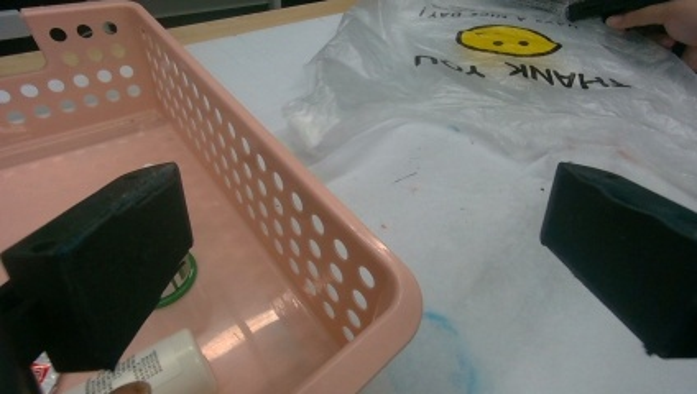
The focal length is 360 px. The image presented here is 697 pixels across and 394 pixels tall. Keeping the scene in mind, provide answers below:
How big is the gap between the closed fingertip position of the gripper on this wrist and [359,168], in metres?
0.166

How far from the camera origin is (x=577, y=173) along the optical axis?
2.88 inches

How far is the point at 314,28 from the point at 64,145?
299 millimetres

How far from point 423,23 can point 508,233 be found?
319 millimetres

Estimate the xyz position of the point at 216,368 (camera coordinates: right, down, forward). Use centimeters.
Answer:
(-6.2, 8.0, 16.7)

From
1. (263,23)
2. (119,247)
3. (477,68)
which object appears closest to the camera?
(119,247)

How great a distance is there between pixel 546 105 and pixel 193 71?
327mm

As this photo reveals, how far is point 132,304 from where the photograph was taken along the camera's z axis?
0.064 meters

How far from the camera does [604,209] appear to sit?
6.7cm

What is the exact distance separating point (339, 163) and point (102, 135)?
0.181 meters

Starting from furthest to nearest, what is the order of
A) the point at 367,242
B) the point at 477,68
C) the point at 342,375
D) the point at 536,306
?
the point at 477,68 → the point at 536,306 → the point at 367,242 → the point at 342,375

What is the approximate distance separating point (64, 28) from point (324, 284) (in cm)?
24.1

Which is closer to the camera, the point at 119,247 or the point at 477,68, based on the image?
the point at 119,247

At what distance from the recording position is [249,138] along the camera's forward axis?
0.168 meters

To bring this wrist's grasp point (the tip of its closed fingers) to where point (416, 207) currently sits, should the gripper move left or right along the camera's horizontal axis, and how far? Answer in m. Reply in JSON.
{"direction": "right", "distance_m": 0.043}

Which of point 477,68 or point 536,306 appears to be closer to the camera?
point 536,306

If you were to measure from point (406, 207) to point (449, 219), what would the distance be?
3.0 cm

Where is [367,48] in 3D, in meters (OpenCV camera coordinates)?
(0.020, -0.165, 0.393)

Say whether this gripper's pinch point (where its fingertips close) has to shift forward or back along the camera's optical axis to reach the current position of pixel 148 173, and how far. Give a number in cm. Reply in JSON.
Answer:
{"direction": "back", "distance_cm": 3.3}

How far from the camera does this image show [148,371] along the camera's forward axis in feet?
0.441

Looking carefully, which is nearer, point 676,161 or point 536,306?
point 536,306

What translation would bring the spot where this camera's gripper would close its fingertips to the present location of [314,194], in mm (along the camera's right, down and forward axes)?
(-18, 3, 30)

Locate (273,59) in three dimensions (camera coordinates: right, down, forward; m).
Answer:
(-0.080, -0.146, 0.376)

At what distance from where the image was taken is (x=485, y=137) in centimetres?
31.4

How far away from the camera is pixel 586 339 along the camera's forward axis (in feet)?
0.642

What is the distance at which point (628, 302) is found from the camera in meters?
0.064

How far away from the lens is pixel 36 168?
0.789ft
